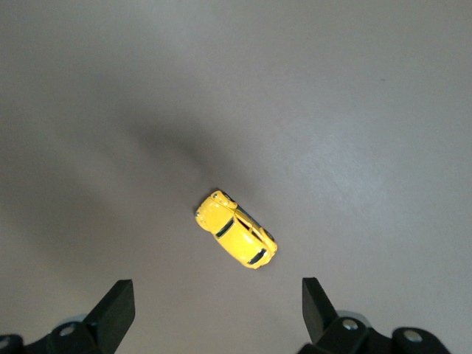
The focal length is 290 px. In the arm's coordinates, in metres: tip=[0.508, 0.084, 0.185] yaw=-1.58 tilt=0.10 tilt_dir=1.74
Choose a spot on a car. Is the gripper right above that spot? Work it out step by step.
Car: pixel (236, 239)
Where the gripper would land: (241, 209)
Gap right in the image ≈ -0.005 m
Gap up in the image ≈ -0.027 m
Image right, in the arm's axes = (cos(yaw), sin(yaw)) = (cos(-1.58), sin(-1.58)) = (-0.009, -1.000)
Image up, in the arm's axes = (-sin(yaw), cos(yaw)) = (1.000, -0.009)
Move = gap right × image right + gap up × image up = -0.005 × (-0.009, -1.000) + (-0.027) × (1.000, -0.009) = (-0.027, 0.005) m
Target = tip + move = (0.508, 0.084) + (-0.027, 0.005) = (0.481, 0.089) m
Distance to move = √((-0.027)² + 0.005²) = 0.027 m
Lined up (within 0.02 m)? 0.027 ≥ 0.02, so no
